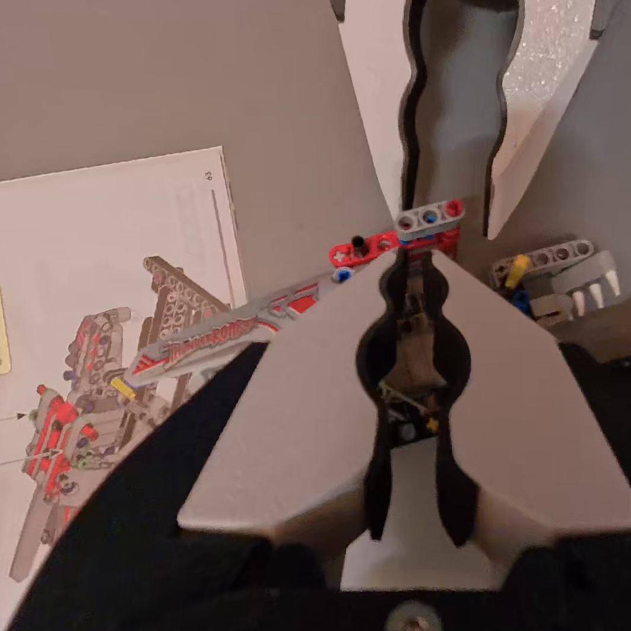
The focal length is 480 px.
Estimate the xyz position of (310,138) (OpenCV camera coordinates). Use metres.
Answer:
(0.001, -0.077, 0.211)

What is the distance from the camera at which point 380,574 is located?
0.199 meters

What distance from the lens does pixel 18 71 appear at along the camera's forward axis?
0.232 m

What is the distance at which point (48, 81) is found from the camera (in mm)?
230

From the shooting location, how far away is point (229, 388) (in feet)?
0.300

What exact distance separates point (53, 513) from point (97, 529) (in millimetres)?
164

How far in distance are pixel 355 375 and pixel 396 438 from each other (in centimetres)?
7.5

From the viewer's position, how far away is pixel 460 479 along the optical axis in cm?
6.8

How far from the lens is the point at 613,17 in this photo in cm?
19.1

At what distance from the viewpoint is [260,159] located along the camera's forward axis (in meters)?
0.214

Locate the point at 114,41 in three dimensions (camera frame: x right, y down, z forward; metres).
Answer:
(-0.081, -0.118, 0.226)

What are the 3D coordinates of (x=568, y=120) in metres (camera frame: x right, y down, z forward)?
(0.115, -0.088, 0.193)

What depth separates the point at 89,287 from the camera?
223mm

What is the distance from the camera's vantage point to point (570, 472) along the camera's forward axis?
0.213 ft
